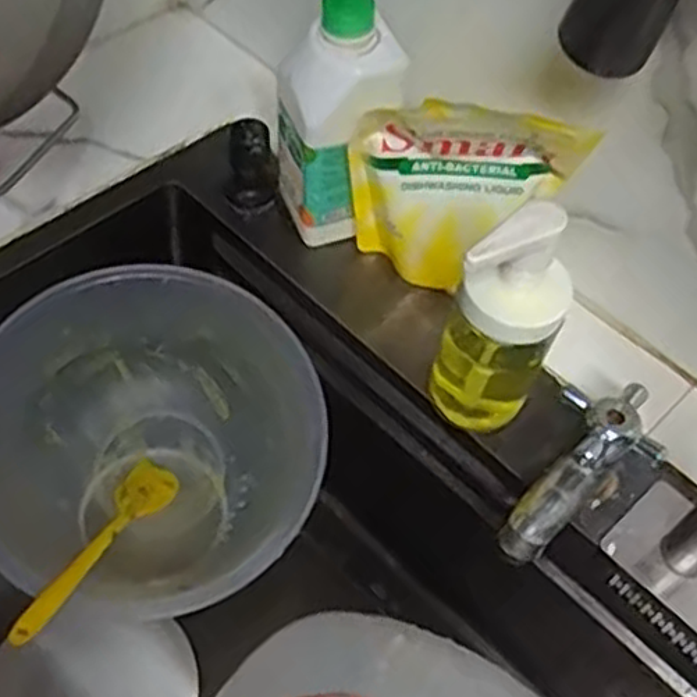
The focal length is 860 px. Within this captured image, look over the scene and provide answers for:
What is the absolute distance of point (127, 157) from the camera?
25.71 inches

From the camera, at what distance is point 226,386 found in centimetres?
68.0

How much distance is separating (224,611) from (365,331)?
0.819 ft

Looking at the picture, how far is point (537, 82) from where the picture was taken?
0.538 metres

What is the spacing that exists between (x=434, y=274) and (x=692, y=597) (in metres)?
0.259

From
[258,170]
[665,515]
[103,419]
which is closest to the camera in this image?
[665,515]

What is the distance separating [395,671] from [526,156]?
0.309 metres

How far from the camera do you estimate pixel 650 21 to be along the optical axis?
411mm

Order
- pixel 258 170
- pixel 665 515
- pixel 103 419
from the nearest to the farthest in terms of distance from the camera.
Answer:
pixel 665 515, pixel 258 170, pixel 103 419

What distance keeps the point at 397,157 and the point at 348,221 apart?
0.271 feet

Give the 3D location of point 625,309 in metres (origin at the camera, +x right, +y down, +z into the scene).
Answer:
(0.180, -0.025, 0.562)

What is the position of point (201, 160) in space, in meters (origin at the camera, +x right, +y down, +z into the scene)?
(-0.114, -0.145, 0.668)

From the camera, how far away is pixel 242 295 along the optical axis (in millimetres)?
629

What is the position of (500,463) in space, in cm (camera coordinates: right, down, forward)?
(9.5, 7.3, 53.8)

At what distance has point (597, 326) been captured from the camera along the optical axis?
57.3cm

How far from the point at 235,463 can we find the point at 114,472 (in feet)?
0.311

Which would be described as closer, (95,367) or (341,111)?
(341,111)

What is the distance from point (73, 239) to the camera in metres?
0.619

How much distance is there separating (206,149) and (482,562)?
0.390m

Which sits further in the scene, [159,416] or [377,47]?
[159,416]

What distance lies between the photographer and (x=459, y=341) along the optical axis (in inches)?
19.98

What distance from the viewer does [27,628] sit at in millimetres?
484

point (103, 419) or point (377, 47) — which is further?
point (103, 419)
